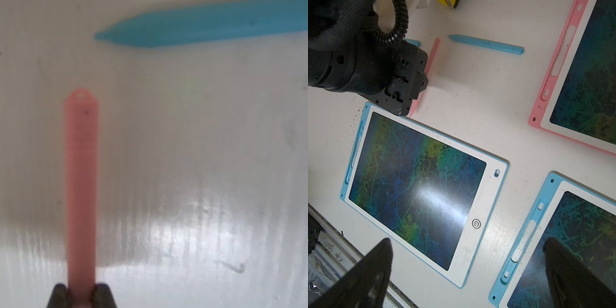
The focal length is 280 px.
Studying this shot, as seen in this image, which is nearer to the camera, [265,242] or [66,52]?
[66,52]

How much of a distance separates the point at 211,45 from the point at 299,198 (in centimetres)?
5.4

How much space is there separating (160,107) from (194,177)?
2.5cm

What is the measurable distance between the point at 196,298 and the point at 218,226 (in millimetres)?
30

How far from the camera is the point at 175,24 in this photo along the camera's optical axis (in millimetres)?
80

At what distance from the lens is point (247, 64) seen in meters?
0.089

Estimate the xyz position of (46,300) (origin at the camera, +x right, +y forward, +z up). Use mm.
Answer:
(-44, 111, -56)

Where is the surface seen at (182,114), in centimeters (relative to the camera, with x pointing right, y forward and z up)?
(0.8, 9.2, 1.2)

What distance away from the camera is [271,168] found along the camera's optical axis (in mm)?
101

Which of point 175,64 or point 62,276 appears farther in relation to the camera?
point 62,276

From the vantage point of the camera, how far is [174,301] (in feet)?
0.381

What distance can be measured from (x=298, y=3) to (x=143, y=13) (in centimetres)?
3.9

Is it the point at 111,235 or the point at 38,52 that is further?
the point at 111,235

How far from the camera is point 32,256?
0.341 ft

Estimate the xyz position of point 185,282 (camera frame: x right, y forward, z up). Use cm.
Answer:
(1.0, 11.3, -4.4)

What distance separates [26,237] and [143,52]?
7.5 centimetres

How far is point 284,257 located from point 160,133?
6.0cm

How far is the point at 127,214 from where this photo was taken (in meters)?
0.102

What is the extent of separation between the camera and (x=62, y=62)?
8.2cm

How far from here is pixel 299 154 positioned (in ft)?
0.329

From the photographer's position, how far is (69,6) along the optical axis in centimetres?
7.7
